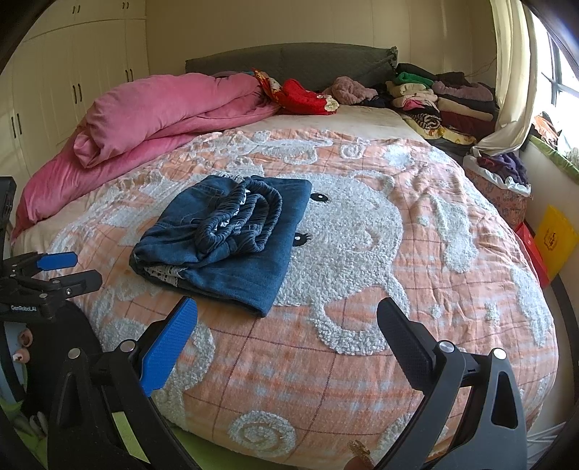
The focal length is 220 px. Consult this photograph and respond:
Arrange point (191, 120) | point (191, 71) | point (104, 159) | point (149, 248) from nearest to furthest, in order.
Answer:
1. point (149, 248)
2. point (104, 159)
3. point (191, 120)
4. point (191, 71)

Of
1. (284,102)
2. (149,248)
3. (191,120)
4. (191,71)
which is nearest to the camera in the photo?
(149,248)

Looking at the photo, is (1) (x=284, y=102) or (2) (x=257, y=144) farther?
(1) (x=284, y=102)

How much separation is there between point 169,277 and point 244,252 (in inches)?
3.65

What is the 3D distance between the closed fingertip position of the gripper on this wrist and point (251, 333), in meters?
0.090

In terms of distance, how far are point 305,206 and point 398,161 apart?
0.343 metres

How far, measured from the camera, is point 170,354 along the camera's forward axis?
0.076 meters

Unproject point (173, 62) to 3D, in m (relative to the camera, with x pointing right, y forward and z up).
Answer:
(-1.370, 1.771, 2.101)

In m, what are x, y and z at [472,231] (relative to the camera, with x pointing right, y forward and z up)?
(0.301, 0.269, 0.010)

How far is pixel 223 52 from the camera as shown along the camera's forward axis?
165.6 centimetres

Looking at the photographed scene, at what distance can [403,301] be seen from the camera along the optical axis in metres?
0.201

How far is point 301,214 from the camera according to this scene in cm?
28.5

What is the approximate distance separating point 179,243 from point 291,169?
0.965ft

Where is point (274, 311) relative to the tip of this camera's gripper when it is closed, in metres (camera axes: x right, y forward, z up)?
(-0.014, 0.078, -0.035)

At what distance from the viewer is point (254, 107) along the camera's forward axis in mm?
1020

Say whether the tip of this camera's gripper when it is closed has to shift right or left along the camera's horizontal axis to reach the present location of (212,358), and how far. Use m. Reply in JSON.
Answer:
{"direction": "left", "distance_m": 0.070}

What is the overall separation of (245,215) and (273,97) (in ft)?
3.596

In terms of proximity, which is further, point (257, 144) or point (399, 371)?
point (257, 144)

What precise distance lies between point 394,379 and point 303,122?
94.4 centimetres

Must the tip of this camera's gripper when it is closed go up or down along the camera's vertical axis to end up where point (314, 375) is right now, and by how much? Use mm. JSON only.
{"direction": "down", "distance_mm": 80}

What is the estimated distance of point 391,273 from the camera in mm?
229

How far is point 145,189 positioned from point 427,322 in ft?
1.827

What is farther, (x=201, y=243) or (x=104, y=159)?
(x=104, y=159)

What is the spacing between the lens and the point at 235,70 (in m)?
1.707

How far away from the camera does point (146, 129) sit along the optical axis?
0.506m

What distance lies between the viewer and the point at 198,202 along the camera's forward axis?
28.6cm

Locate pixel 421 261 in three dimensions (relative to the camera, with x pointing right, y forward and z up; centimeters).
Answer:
(16.5, 23.8, -3.0)
